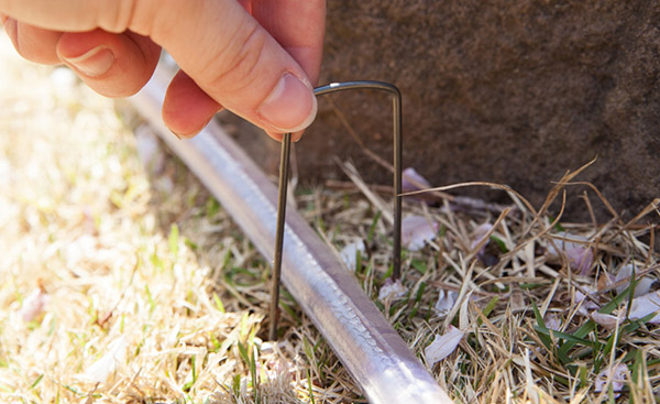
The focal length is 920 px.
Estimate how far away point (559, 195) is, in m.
0.34
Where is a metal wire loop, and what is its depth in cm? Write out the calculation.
Position in the image: (284, 188)
Opposite edges: (268, 336), (392, 85)
Size in the image = √((392 - 268)² + (336 - 85)²) = 280 px
True size ≈ 8.5 cm
Distance from the camera = focal length × true size / size in the image = 920 × 8.5 / 280 = 27.9 cm
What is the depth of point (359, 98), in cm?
36.9
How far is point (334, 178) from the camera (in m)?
0.39
